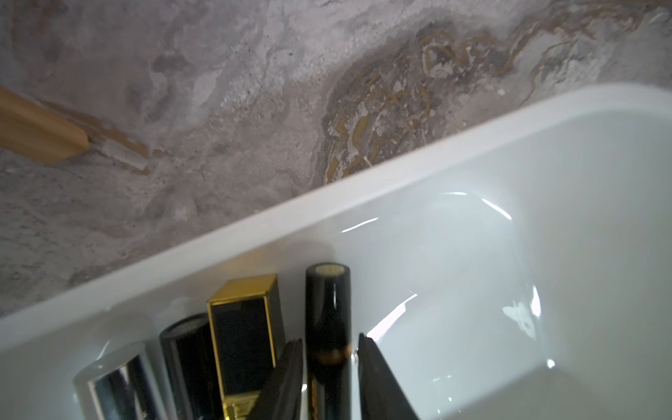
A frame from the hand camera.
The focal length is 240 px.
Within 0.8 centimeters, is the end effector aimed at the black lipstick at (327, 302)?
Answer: nope
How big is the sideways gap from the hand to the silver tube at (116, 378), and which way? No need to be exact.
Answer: left: 8 centimeters
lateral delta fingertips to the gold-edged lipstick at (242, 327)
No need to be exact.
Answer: left: 3 centimeters
